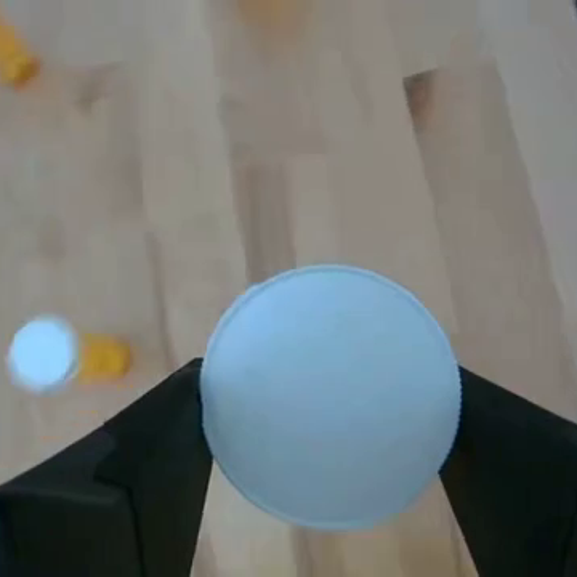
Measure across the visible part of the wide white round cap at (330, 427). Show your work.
Physical size: about 4.4 cm
Opposite edges: (330, 266), (330, 529)
Size in the image = 529 - 266 = 263 px
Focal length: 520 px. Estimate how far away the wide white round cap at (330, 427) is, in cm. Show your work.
Depth = focal length * physical size / size in the image = 520 * 4.4 / 263 = 8.7 cm
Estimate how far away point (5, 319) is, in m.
0.27
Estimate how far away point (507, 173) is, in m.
0.25
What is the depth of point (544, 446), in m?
0.07
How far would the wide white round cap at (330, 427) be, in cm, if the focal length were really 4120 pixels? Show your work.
Depth = focal length * physical size / size in the image = 4120 * 4.4 / 263 = 68.9 cm
